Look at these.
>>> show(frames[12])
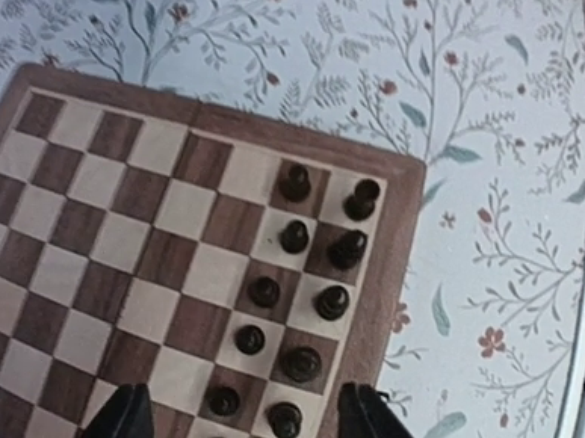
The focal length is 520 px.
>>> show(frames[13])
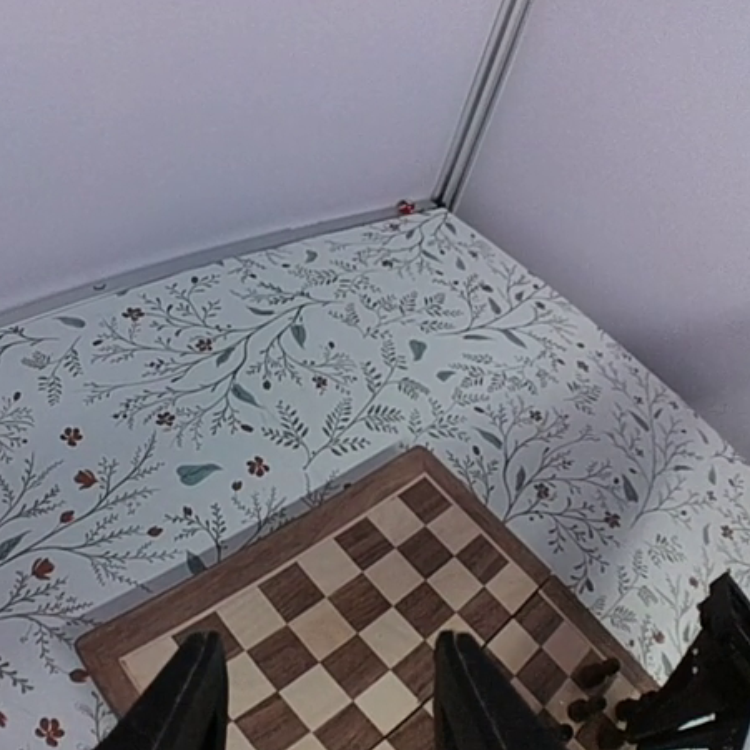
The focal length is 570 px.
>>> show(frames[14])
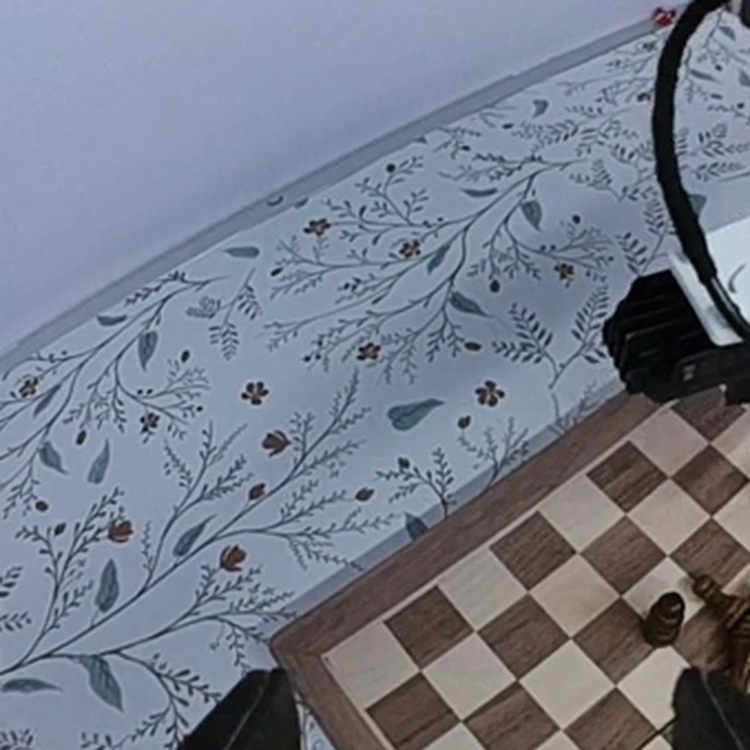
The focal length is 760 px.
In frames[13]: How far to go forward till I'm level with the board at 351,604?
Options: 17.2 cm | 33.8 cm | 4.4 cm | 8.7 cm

17.2 cm

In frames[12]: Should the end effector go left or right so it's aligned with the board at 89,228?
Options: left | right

left

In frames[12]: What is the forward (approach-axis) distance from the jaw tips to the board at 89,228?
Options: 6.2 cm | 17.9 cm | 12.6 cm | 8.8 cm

17.9 cm

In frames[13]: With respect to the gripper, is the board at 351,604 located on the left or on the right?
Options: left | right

right

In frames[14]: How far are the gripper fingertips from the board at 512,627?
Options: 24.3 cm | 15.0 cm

24.3 cm

